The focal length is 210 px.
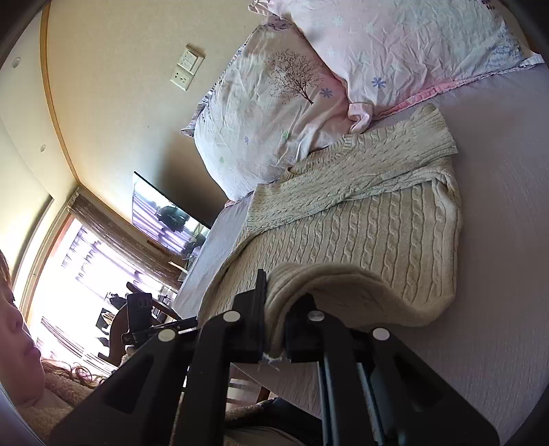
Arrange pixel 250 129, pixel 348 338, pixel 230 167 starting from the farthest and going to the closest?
pixel 230 167
pixel 250 129
pixel 348 338

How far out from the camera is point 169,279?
3491 millimetres

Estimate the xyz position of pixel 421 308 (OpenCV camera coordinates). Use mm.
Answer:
(113, 65, 122)

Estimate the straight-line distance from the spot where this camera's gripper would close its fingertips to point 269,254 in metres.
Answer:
0.232

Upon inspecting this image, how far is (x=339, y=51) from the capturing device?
0.263 metres

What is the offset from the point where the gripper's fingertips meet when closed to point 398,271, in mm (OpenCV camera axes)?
(113, 8, 36)

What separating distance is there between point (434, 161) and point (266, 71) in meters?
0.377

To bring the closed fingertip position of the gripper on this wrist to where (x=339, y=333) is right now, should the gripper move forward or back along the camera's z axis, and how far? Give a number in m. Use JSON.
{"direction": "back", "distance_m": 0.062}

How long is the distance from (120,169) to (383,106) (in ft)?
5.761

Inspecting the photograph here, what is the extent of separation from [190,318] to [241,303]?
35.6cm

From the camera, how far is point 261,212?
0.450m

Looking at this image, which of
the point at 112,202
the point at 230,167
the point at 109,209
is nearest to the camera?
the point at 230,167

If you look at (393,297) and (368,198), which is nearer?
(393,297)

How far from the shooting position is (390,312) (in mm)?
111

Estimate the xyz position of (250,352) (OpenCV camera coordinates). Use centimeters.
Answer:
(-0.8, 4.6, 6.5)

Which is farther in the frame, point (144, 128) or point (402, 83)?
point (144, 128)

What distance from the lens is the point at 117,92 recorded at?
661 mm

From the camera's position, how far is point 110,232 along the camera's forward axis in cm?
288.0

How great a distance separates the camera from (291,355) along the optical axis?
6.6cm

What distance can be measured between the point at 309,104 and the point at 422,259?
1.208 feet

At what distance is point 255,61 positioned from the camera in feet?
1.189

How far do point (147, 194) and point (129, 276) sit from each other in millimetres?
4065

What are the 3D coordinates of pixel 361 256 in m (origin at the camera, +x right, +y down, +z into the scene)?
(0.093, 0.035, 0.209)

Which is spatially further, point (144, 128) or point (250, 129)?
point (144, 128)

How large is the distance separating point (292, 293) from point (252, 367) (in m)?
0.219

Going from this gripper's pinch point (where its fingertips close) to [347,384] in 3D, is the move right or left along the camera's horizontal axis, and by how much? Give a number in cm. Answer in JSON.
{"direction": "right", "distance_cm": 2.0}

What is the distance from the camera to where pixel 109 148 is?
1111 millimetres
